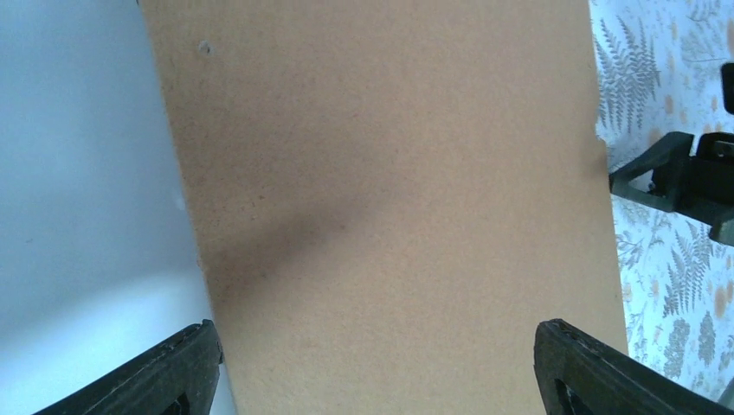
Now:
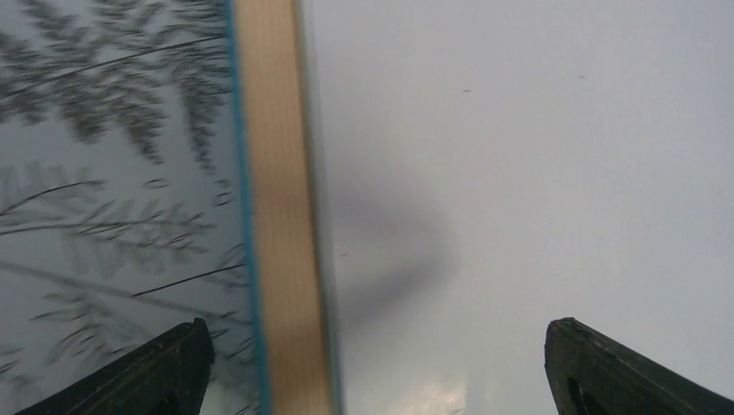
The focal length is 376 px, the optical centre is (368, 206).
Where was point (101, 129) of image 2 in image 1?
out of view
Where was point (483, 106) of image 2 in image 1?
out of view
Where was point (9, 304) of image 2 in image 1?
out of view
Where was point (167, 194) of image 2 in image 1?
out of view
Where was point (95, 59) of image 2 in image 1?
out of view
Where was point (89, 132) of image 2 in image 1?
out of view
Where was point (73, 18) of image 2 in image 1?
out of view
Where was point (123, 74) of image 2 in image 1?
out of view
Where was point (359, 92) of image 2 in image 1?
out of view
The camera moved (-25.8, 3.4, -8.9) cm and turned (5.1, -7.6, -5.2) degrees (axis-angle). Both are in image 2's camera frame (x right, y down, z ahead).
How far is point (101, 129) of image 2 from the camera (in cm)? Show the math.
Same point in image 1: out of view, so can't triangulate
Estimated depth: about 9.1 cm
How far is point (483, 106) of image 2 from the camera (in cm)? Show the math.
Same point in image 1: out of view, so can't triangulate
Estimated depth: about 14.5 cm
